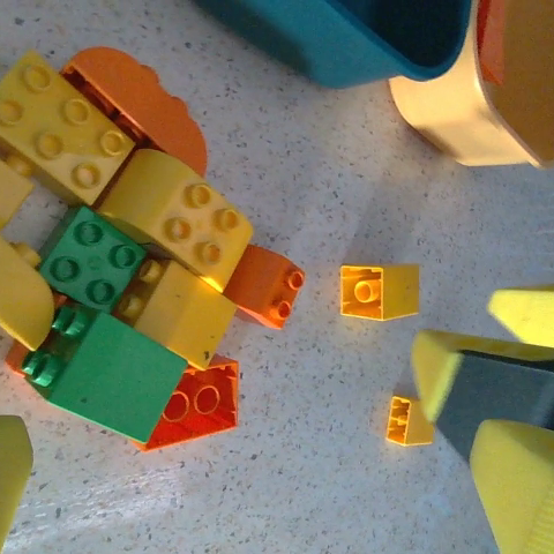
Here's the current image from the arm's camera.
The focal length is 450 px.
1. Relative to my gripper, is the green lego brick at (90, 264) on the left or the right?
Left.
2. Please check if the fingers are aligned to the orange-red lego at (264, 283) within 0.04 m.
Yes.
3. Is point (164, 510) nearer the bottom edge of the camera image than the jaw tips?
Yes.
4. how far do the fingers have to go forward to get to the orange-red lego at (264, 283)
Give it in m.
0.120 m.
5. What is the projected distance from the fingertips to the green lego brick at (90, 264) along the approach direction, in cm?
8.3 cm.
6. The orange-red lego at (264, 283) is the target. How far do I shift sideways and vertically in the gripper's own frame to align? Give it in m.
Right 0.007 m, down 0.027 m.
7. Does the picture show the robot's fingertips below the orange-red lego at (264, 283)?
Yes.
